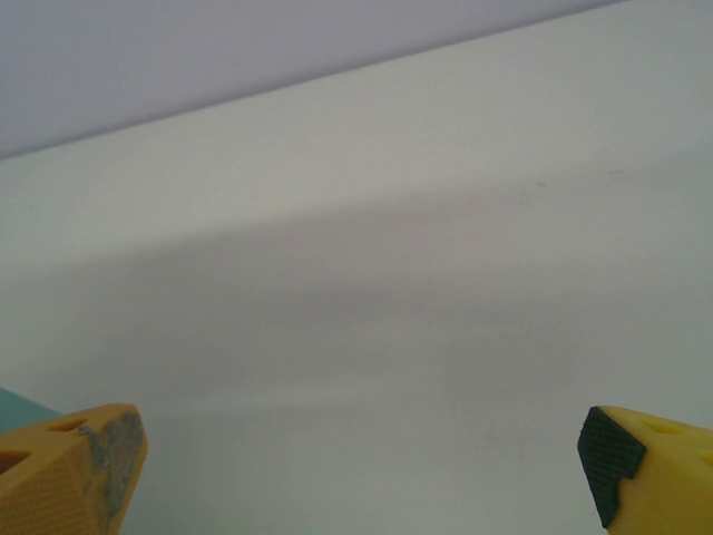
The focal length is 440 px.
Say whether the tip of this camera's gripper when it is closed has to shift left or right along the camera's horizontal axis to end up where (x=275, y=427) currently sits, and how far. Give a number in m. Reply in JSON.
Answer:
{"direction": "left", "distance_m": 0.053}

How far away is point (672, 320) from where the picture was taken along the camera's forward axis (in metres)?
0.245

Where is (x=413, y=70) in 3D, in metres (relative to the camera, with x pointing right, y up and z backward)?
(0.059, 0.210, -0.465)

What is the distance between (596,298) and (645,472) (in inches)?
8.42

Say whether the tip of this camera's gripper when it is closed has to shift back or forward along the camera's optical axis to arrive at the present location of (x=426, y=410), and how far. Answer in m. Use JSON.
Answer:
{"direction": "forward", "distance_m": 0.160}

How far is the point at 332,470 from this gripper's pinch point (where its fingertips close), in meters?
0.175

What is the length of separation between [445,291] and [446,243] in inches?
1.61

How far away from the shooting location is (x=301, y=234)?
14.42 inches

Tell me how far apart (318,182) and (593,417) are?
0.340 meters

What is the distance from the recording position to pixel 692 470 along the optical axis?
0.214 feet

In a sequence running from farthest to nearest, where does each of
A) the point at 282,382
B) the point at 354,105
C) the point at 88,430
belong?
the point at 354,105 > the point at 282,382 > the point at 88,430

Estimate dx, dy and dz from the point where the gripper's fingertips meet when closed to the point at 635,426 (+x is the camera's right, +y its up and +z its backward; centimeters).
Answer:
(5.1, 0.6, 1.3)

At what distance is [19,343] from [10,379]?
36 mm

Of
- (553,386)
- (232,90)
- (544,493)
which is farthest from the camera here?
(232,90)

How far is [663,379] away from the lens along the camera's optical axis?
229 millimetres

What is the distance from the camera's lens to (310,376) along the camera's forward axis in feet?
0.943

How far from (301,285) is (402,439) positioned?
13.9 centimetres

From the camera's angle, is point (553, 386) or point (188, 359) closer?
point (553, 386)

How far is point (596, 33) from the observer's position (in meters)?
0.416

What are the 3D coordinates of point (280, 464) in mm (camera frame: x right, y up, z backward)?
(-47, -118, -259)

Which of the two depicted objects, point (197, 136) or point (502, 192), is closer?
point (502, 192)

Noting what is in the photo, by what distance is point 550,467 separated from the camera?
0.721 feet

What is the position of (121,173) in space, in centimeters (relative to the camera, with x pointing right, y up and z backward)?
(-27.9, 11.0, -50.8)

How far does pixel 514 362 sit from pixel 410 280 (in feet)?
0.296

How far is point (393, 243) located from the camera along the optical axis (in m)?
0.333

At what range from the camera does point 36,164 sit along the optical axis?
0.587m

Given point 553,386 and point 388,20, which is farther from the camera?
point 388,20
